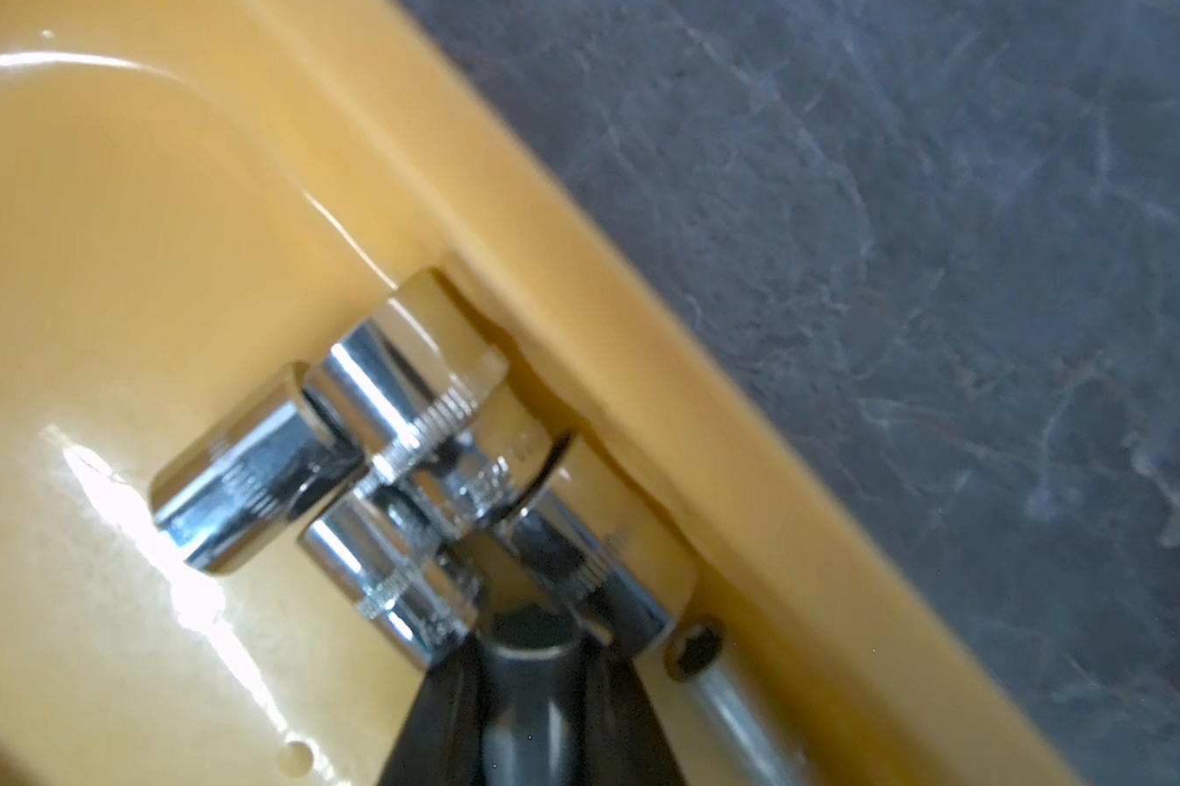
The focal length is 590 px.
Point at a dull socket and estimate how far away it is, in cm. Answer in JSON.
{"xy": [529, 726], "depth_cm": 7.5}
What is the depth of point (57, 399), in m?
0.092
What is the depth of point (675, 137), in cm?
9.6
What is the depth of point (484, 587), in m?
0.088
